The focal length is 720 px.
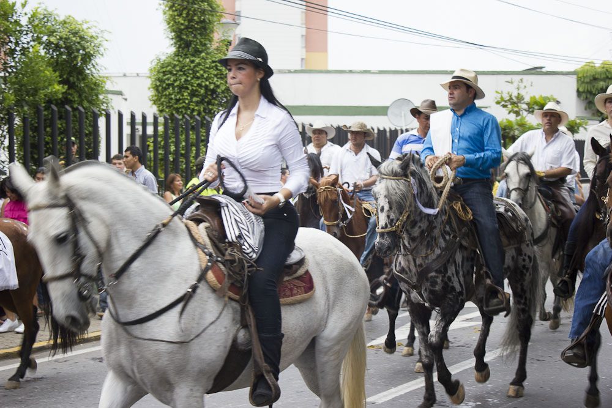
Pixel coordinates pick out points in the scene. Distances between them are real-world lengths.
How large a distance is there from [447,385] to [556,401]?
3.75 feet

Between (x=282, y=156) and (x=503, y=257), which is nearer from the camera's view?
(x=282, y=156)

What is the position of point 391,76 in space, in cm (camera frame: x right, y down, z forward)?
(433, -649, 3678)

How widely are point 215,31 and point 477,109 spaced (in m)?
20.8

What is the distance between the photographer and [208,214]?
4109mm

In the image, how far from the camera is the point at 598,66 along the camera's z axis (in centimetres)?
3934

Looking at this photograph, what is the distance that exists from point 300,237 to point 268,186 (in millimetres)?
703

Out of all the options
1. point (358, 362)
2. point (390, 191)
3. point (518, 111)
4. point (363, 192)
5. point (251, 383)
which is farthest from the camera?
point (518, 111)

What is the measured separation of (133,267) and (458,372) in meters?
4.50

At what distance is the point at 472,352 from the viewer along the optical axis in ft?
26.2

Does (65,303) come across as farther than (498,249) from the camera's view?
No

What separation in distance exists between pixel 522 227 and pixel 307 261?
3.62 metres

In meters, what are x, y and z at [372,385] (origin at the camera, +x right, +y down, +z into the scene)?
(0.61, 1.68, 6.68)

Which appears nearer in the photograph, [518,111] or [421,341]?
[421,341]

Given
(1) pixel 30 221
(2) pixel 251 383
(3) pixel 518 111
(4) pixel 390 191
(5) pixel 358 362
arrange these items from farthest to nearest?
(3) pixel 518 111
(4) pixel 390 191
(5) pixel 358 362
(2) pixel 251 383
(1) pixel 30 221

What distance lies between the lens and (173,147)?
23.4 meters

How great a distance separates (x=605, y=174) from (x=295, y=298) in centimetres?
299

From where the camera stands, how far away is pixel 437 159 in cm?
647

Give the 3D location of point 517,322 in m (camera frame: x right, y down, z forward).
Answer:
(2.06, 1.16, 7.05)

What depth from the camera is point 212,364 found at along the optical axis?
12.2 feet

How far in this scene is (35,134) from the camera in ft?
38.0

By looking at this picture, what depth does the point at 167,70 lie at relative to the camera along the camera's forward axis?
2533 centimetres

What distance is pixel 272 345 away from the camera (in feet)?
13.0
